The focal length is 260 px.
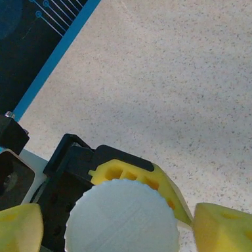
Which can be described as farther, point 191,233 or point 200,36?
point 200,36

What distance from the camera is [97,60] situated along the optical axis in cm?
60.6

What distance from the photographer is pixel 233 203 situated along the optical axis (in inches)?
13.20

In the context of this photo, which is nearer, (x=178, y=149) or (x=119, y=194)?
(x=119, y=194)

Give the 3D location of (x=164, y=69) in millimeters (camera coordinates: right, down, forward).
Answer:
(72, -106, 485)

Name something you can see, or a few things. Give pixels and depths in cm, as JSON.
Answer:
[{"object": "white cap", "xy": [122, 226], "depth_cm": 9.1}]

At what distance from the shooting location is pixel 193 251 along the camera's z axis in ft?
1.101

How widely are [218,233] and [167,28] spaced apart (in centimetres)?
51.1

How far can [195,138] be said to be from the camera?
0.398m

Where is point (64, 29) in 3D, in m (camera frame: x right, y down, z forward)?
(-0.185, -0.292, 0.758)

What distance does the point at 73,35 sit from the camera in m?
0.726

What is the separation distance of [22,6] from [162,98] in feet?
1.541

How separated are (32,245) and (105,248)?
24 mm

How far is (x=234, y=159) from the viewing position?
356 mm

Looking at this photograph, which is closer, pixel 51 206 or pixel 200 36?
pixel 51 206

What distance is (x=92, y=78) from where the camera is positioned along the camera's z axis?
23.22 inches

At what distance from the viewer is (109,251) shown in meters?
0.088

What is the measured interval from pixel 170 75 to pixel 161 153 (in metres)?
0.151
